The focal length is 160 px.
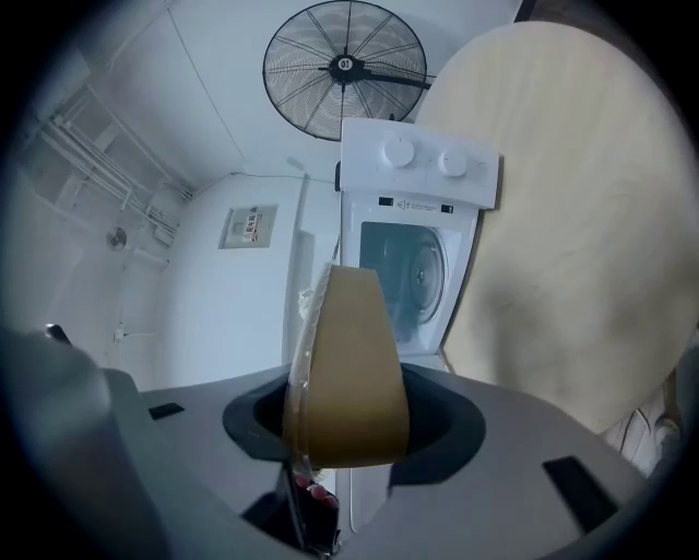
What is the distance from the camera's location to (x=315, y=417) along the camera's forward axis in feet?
0.205

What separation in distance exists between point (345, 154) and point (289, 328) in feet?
4.249

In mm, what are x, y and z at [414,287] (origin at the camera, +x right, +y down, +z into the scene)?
(181, 9, 467)

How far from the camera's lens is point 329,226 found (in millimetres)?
1413

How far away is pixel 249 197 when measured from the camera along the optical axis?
1389mm

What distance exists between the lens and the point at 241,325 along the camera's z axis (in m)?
1.129

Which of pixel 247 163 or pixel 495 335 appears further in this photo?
pixel 247 163

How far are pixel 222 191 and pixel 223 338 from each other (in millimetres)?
1541

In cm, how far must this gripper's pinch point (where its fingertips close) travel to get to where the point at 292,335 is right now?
128.6

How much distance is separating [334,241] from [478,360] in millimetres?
1366

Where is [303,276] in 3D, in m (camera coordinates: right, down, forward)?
(-0.424, -0.067, 1.372)

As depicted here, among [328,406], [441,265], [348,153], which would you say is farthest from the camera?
[441,265]

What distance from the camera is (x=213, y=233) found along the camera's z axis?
1.297 metres

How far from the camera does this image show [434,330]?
34.1cm

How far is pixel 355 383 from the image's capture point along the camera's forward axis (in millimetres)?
79

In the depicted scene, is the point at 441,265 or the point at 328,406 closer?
the point at 328,406

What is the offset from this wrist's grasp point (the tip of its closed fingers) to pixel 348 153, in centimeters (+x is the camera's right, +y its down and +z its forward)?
(0.2, -22.0, 7.2)

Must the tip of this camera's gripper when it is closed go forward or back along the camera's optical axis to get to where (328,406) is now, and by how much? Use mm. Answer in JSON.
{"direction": "back", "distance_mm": 40}

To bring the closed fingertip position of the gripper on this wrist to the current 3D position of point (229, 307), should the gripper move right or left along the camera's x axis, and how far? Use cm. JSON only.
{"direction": "left", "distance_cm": 99.0}

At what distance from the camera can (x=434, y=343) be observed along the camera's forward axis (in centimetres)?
35.6

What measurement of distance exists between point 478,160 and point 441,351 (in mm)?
403

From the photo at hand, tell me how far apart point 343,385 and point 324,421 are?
20 mm

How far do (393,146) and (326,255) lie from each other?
128.5 cm

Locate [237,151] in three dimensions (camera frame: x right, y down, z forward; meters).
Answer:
(-1.129, -1.299, 1.160)

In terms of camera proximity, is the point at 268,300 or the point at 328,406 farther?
the point at 268,300

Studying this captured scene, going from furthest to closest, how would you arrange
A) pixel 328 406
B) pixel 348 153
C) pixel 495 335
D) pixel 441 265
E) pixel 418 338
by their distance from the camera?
1. pixel 418 338
2. pixel 441 265
3. pixel 495 335
4. pixel 348 153
5. pixel 328 406

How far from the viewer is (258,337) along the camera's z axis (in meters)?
1.118
